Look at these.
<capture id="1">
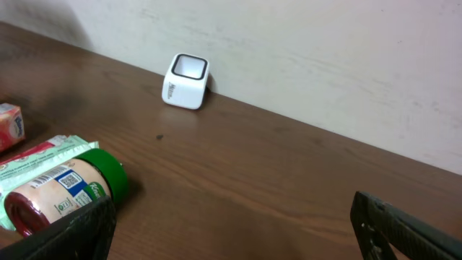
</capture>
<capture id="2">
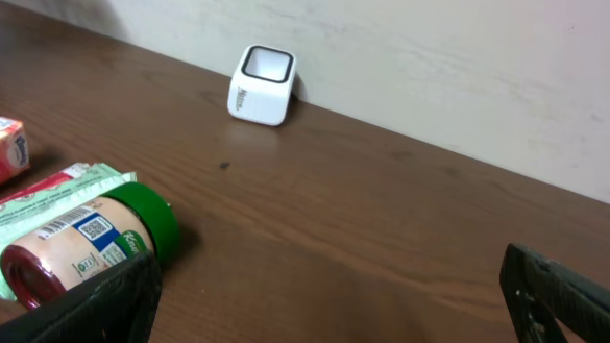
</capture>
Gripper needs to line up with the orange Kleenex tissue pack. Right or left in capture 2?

Left

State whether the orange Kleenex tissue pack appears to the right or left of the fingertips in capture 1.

Left

